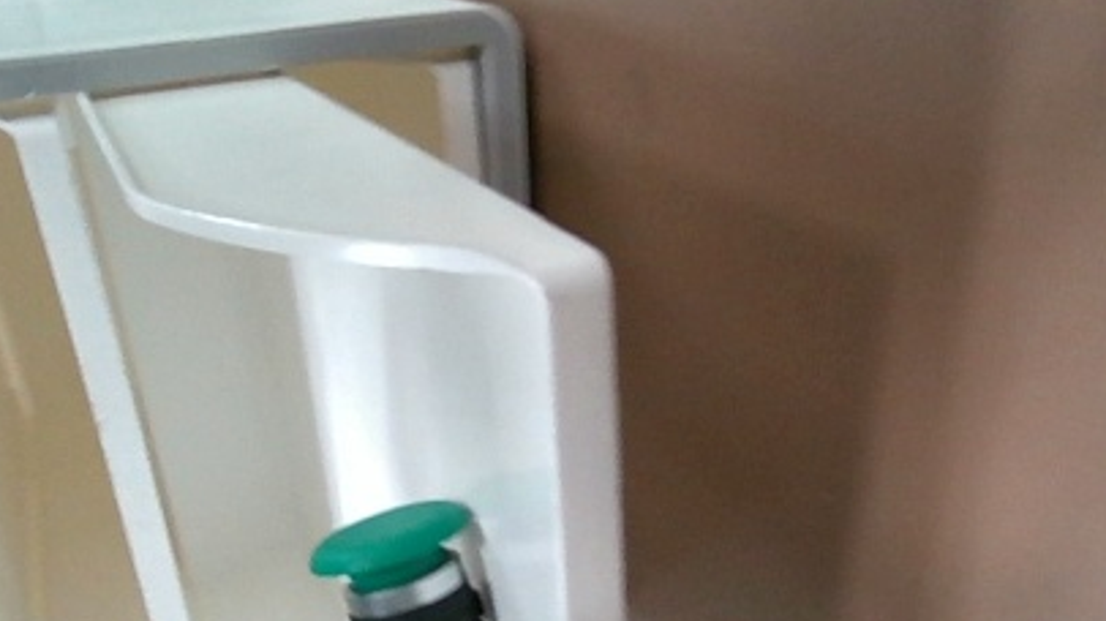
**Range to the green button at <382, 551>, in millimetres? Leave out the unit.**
243

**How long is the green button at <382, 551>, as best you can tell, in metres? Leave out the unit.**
0.036

